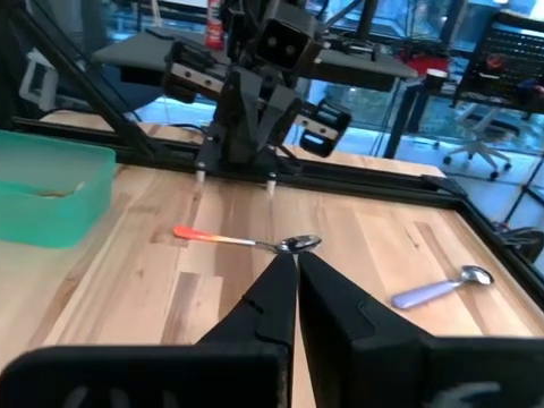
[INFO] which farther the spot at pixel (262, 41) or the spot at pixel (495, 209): the spot at pixel (495, 209)
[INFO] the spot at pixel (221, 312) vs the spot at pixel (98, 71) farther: the spot at pixel (98, 71)
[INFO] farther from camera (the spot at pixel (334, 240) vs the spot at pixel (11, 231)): the spot at pixel (334, 240)
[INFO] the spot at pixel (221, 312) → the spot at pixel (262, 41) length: 25 cm
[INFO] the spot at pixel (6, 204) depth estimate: 34 cm
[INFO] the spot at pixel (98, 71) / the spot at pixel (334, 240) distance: 41 cm
